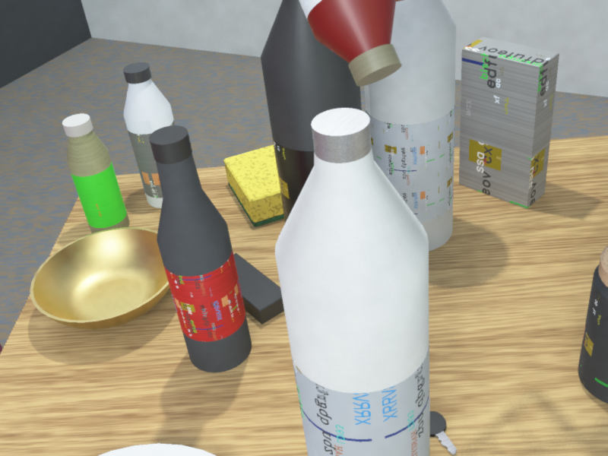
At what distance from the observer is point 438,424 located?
585mm

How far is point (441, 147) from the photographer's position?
707 millimetres

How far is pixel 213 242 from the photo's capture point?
1.926ft

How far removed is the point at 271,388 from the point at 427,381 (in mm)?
214

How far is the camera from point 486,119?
0.794 m

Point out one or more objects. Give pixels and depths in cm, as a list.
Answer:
- bowl (102,279): 78.6 cm
- box (506,119): 77.5 cm
- key (439,430): 58.0 cm
- sponge (256,185): 84.4 cm

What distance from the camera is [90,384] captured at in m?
0.667

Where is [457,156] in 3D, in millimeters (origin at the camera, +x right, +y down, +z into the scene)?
(196, -92, 924)

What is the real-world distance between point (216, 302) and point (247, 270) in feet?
0.441

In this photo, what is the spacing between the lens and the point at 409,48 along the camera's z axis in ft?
2.095

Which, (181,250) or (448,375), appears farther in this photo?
(448,375)

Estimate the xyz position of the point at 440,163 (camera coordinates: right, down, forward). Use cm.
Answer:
(13.5, -6.4, 71.7)

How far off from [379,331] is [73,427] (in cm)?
35.4

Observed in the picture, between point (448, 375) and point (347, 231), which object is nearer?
point (347, 231)

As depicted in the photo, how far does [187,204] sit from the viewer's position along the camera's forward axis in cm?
57.1

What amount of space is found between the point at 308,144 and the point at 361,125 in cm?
29.6

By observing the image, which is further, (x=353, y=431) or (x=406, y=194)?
(x=406, y=194)

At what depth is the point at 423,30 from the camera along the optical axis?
0.636m
